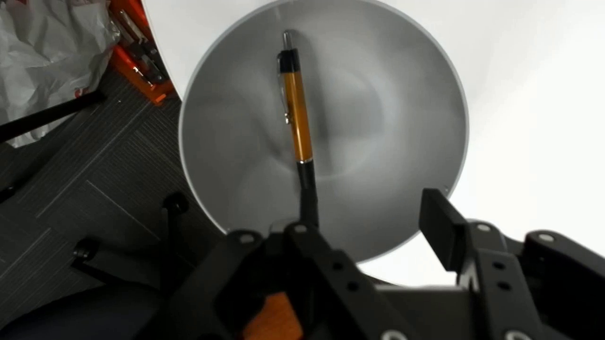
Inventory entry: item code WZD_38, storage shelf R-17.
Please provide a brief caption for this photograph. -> Pen resting in a grey bowl
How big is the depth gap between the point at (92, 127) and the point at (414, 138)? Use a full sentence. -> Behind the point at (414, 138), at a greater camera distance, sits the point at (92, 127), by 78.6 cm.
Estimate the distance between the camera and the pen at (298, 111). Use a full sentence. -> The distance from the camera to the pen at (298, 111) is 23.5 cm.
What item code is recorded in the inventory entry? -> The recorded item code is WZD_38.
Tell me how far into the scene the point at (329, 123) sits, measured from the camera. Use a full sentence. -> The distance from the camera to the point at (329, 123) is 26.0 cm.
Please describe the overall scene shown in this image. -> A round grey bowl containing an orange and black pen sits on a white surface, viewed from above. Black gripper parts occupy the lower portion of the image. To the left, a dark floor is visible, along with a crumpled whitish bag and a red-orange container holding various items.
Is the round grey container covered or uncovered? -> Uncovered, with its top open
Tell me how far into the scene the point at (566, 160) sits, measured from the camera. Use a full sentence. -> The distance between the lens and the point at (566, 160) is 28.4 cm.
